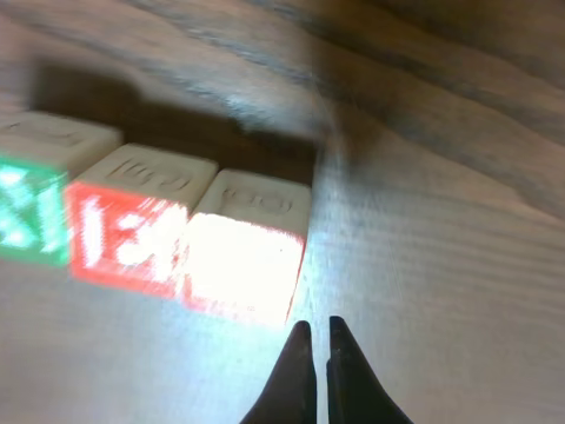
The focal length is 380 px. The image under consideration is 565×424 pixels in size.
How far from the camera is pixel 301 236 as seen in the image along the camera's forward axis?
96mm

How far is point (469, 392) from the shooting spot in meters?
0.159

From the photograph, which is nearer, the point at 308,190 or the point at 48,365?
the point at 308,190

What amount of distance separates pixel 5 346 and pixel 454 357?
0.192 m

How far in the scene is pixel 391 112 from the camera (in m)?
0.108

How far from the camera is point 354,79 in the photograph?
0.343 ft

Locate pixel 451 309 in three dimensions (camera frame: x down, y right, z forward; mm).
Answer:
(36, 63, 139)

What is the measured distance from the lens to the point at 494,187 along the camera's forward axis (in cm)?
11.5

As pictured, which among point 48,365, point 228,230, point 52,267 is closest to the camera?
point 228,230

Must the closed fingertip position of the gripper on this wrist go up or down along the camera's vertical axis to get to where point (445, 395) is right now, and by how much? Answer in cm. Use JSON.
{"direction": "down", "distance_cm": 4.5}

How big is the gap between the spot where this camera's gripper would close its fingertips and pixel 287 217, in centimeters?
3.4

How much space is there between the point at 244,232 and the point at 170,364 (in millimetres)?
103

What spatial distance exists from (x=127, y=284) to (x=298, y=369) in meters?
0.060

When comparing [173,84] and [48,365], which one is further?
[48,365]

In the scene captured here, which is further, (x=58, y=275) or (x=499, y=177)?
(x=58, y=275)

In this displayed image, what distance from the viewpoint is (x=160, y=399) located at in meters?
0.181

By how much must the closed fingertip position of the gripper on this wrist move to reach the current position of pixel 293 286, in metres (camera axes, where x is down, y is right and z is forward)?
(-0.014, -0.003, 0.008)

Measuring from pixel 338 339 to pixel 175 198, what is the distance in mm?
52

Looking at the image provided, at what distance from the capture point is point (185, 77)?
0.360 feet

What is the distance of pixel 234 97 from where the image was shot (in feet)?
0.363

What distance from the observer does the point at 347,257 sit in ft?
0.435

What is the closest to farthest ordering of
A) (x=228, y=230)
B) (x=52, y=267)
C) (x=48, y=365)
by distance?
(x=228, y=230), (x=52, y=267), (x=48, y=365)

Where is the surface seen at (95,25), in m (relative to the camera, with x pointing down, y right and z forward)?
(-0.050, -0.050, 0.106)

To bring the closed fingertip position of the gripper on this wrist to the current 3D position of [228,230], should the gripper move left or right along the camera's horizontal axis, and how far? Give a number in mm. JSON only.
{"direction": "left", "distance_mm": 19}

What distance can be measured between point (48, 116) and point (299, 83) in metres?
0.075

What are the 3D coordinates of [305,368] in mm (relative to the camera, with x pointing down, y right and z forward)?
(29, 4, 70)

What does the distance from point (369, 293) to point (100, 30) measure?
0.119m
